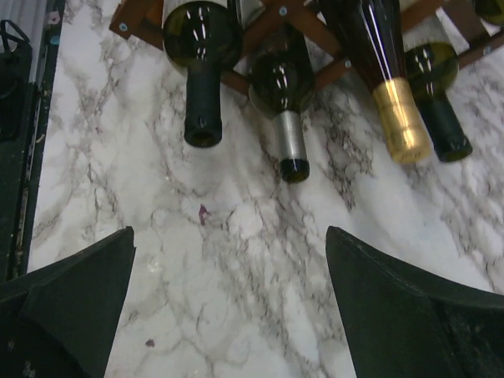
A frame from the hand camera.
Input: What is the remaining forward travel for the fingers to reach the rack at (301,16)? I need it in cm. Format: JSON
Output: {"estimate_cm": 25}
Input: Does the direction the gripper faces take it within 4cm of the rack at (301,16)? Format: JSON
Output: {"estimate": false}
